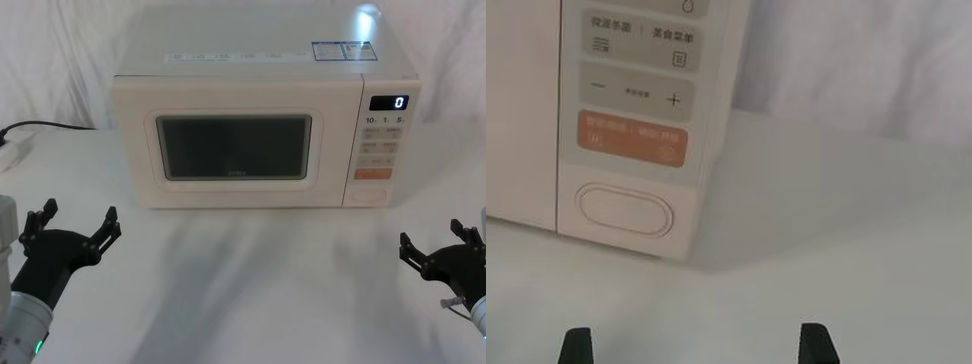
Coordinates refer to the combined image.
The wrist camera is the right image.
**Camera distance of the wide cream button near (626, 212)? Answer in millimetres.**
298

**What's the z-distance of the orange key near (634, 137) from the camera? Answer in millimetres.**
273

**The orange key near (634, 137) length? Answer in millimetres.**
58

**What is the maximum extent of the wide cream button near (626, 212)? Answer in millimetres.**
56

